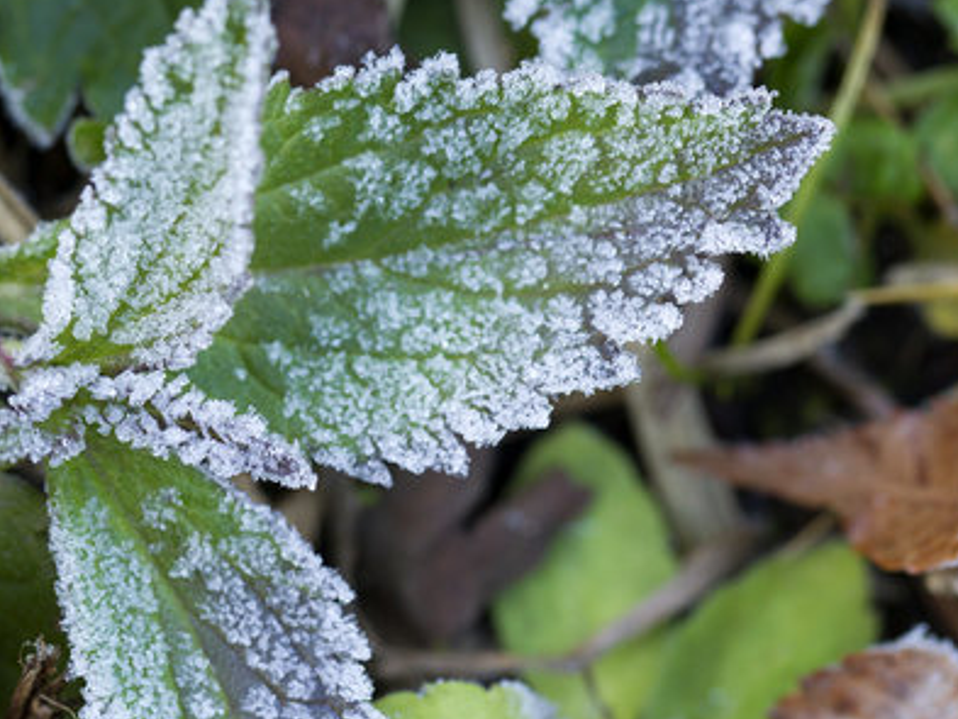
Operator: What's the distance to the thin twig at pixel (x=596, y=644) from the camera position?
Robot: About 0.179m.
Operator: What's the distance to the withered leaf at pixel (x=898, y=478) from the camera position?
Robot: About 0.165m.
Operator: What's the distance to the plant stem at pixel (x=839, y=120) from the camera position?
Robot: About 0.178m.
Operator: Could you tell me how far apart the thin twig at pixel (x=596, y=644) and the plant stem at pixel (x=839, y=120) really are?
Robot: About 0.043m.
